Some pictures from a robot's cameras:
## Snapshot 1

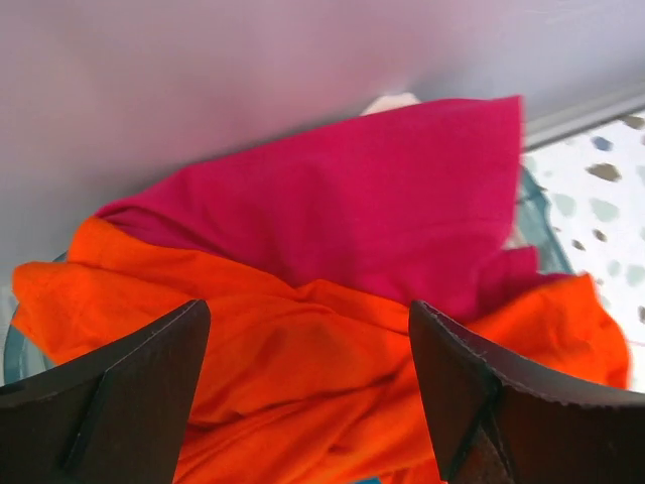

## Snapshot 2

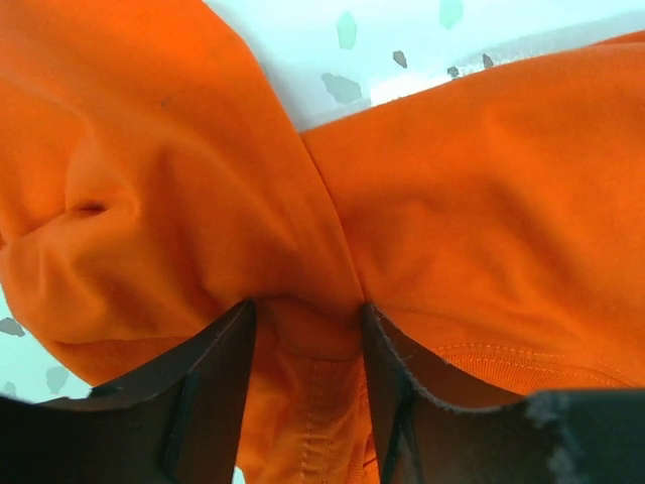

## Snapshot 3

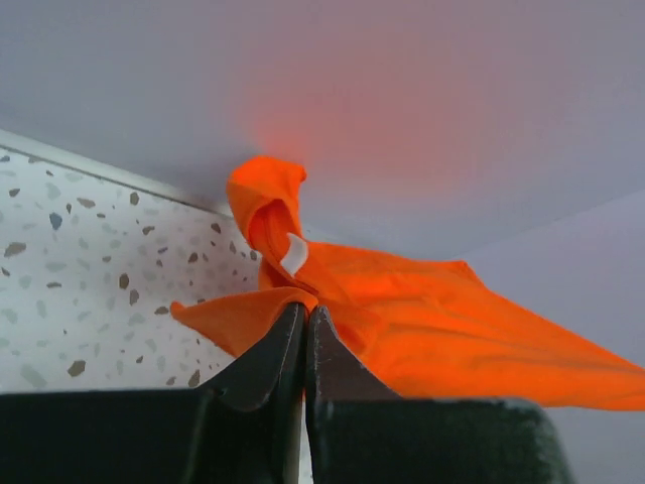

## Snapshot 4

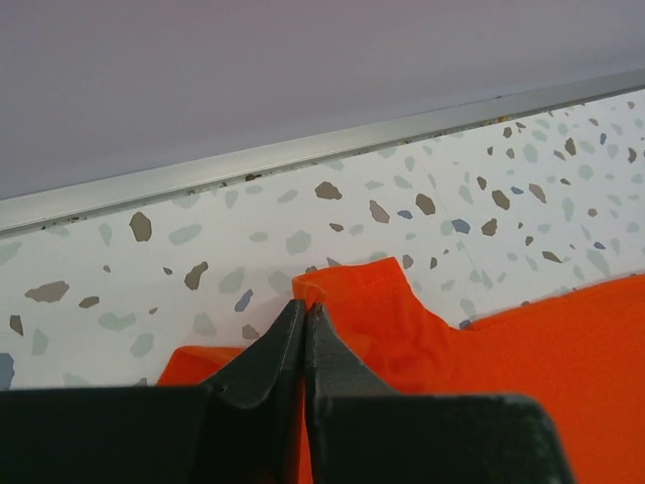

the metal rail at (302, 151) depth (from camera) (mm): 296
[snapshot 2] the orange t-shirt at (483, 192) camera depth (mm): 135
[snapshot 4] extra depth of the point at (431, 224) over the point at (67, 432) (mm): 269
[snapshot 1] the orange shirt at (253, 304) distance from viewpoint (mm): 210
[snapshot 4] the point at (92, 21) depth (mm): 154
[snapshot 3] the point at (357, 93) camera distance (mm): 453
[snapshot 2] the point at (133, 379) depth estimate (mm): 78
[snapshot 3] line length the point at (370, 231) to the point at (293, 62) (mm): 470
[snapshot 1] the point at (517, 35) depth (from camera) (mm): 225
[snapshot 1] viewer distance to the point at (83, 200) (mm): 238
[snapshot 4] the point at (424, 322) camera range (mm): 259
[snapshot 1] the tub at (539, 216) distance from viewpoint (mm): 255
